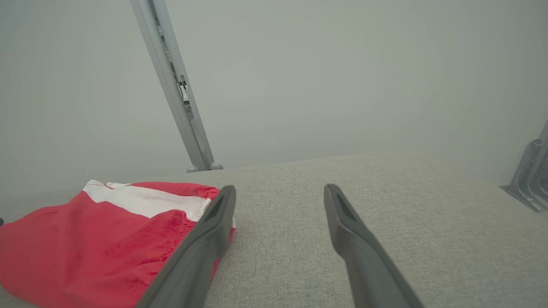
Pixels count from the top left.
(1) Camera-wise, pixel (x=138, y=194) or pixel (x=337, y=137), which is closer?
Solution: pixel (x=138, y=194)
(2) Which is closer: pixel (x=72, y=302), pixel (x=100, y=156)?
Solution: pixel (x=72, y=302)
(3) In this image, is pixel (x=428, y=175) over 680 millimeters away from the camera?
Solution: no
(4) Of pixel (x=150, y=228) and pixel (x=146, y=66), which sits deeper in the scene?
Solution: pixel (x=146, y=66)
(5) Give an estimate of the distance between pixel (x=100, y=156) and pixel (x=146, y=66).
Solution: about 347 millimeters
